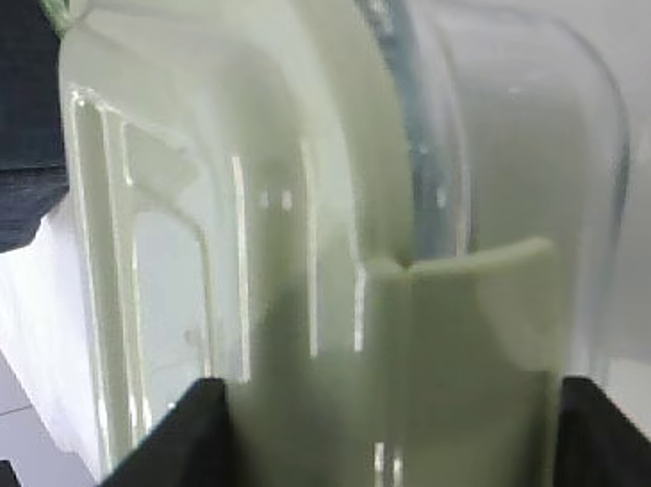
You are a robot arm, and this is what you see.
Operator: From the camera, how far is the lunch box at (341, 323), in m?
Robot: 0.086 metres.
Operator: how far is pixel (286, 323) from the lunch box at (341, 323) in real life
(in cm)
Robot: 0.8 centimetres.
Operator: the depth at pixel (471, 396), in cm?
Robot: 8.8 centimetres.
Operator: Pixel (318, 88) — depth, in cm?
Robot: 8.3 centimetres.
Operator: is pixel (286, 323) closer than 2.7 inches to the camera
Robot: No.
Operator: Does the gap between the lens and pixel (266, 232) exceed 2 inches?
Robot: Yes.
